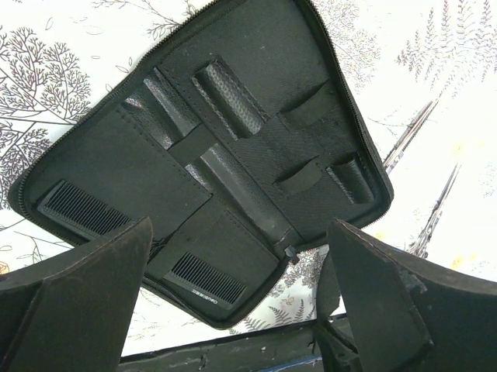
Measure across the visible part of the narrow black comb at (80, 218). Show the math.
Real size ≈ 2.6 cm
Edges: (73, 231), (93, 197)
Size in pixels = √((93 − 73)² + (231 − 197)²) = 39 px
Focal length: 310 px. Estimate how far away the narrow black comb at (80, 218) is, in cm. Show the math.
Depth = focal length × real size / size in pixels = 310 × 2.6 / 39 = 20.7 cm
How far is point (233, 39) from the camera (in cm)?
17.3
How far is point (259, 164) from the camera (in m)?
0.23
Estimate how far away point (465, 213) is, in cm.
42.5
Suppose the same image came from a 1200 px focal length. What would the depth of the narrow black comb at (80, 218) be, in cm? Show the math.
Depth = focal length × real size / size in pixels = 1200 × 2.6 / 39 = 80.0 cm
